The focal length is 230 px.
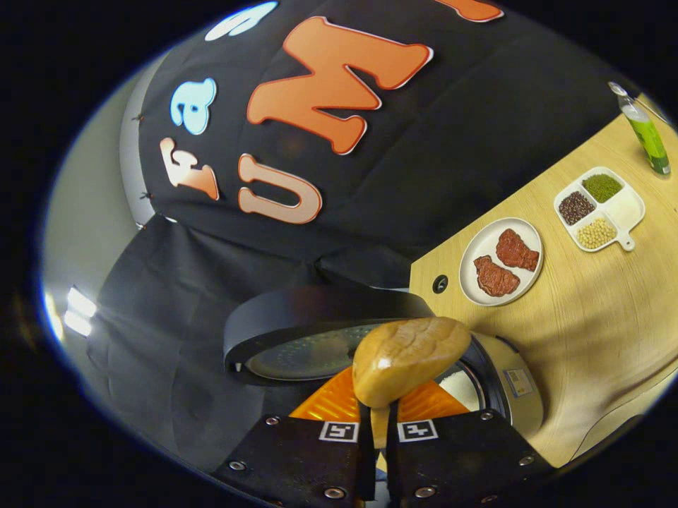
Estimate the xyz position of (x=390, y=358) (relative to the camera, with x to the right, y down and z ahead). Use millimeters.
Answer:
(18, 45, 76)

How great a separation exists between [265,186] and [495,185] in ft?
2.127

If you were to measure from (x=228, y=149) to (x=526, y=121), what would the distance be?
75.6 centimetres

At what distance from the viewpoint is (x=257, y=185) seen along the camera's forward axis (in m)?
0.641

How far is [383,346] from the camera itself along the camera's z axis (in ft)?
0.266

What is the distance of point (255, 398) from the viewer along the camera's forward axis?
778 millimetres

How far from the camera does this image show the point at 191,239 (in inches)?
33.33

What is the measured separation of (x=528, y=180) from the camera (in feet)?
1.318

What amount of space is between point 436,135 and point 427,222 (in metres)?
0.311

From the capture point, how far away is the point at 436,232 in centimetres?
66.7

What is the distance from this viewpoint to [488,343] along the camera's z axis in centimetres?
19.4

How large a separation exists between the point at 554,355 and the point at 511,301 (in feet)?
0.541

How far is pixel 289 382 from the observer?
0.242m

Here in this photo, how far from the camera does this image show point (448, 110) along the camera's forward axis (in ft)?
1.123

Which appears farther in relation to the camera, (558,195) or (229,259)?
(229,259)

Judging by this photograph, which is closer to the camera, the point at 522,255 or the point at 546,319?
the point at 546,319

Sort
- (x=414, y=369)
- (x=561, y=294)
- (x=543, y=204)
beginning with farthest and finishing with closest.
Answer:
1. (x=543, y=204)
2. (x=561, y=294)
3. (x=414, y=369)

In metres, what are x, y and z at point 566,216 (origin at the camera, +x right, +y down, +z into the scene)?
(0.413, -0.084, 0.254)

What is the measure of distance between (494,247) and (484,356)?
365 millimetres

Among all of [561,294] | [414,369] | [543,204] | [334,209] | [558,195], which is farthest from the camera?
[334,209]

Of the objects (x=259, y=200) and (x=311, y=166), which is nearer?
(x=311, y=166)

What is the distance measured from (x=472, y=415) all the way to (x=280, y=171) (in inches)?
26.10

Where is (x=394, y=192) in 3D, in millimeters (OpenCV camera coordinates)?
(143, -188, 571)
